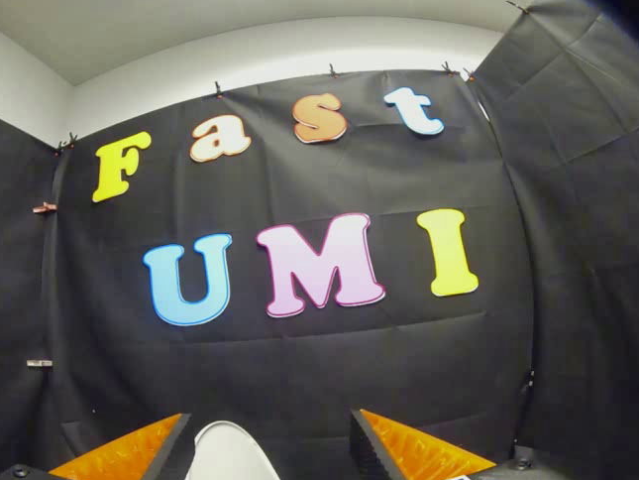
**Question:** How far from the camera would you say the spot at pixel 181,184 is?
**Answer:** 104.5 cm.

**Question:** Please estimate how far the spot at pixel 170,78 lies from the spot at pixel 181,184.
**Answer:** 117.6 cm.

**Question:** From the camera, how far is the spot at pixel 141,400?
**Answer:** 78.5 cm.

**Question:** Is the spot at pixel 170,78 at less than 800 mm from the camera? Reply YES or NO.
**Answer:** NO.

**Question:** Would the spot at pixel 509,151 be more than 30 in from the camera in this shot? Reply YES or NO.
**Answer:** YES.

